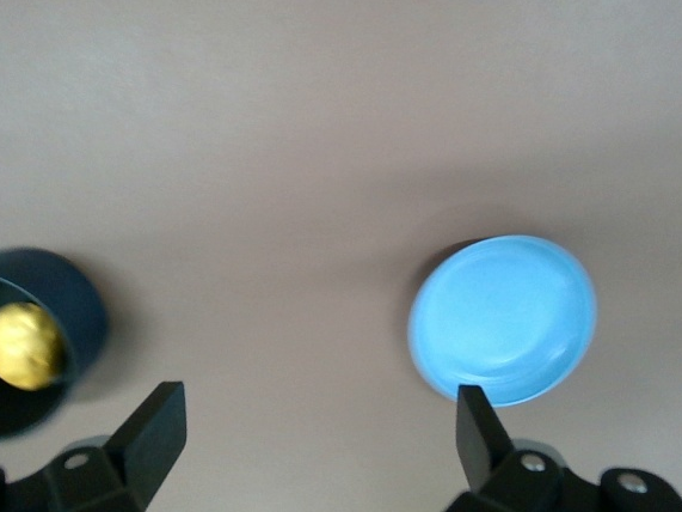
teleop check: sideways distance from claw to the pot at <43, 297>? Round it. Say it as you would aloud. left by twenty-six centimetres
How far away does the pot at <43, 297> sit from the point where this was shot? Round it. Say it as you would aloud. forty-one centimetres
